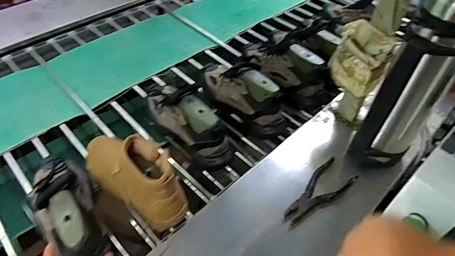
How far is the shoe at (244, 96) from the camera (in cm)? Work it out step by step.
Edge pixels: (205, 65), (287, 132)
Actual span across the line of sight ≈ 27.7 cm
Apparent span = √((287 − 205)² + (132 − 65)²) = 106 px
Focal length ≈ 320 px
Distance = focal length × actual span ÷ apparent span = 320 × 27.7 ÷ 106 = 83.6 cm
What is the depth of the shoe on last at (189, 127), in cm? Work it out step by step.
Edge pixels: (157, 84), (217, 170)
Actual span across the line of sight ≈ 24.5 cm
Apparent span = √((217 − 157)² + (170 − 84)²) = 105 px
Distance = focal length × actual span ÷ apparent span = 320 × 24.5 ÷ 105 = 74.7 cm
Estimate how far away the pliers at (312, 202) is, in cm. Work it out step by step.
Edge pixels: (290, 229), (350, 177)
Actual span across the line of sight ≈ 16.3 cm
Apparent span = √((350 − 290)² + (229 − 177)²) = 79 px
Distance = focal length × actual span ÷ apparent span = 320 × 16.3 ÷ 79 = 66.0 cm
